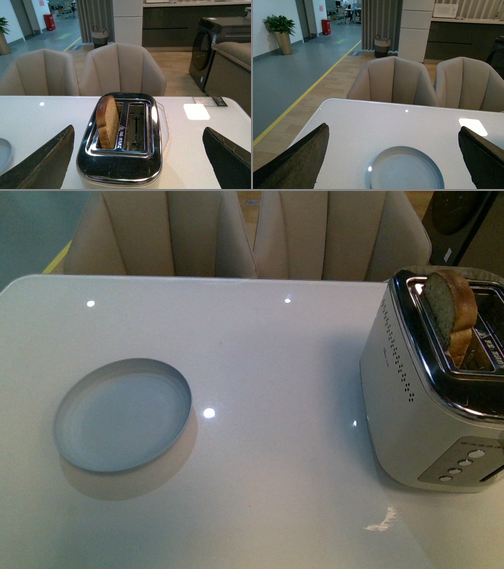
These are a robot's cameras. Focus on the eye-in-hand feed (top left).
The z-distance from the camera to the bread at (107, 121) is 295 mm.
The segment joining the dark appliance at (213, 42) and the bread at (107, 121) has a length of 1959 mm.
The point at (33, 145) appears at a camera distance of 513 mm.
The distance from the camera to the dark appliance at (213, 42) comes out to 1802 mm.
